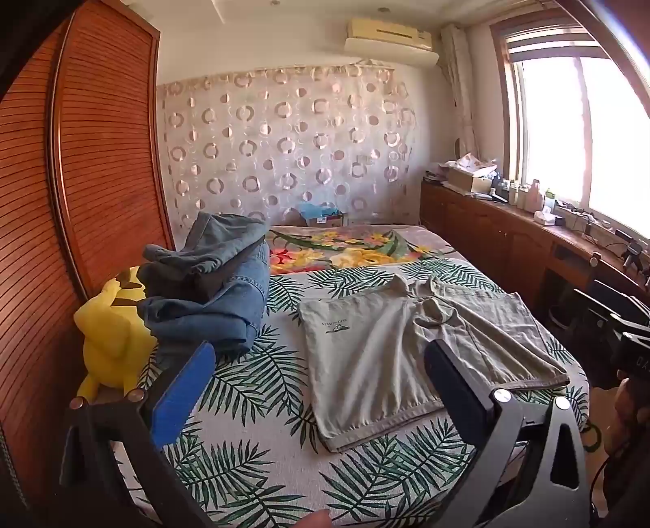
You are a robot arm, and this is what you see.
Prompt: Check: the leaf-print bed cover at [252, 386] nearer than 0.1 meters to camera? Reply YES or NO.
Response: NO

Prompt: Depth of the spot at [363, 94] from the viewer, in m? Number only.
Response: 1.680

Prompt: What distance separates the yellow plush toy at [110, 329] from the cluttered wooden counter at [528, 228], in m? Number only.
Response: 1.792

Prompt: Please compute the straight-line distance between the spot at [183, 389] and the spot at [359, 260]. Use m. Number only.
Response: 1.109

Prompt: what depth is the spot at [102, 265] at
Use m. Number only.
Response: 0.619

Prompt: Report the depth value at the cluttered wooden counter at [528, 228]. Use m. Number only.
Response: 1.027

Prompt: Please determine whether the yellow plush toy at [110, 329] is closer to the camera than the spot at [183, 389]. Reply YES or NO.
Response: NO

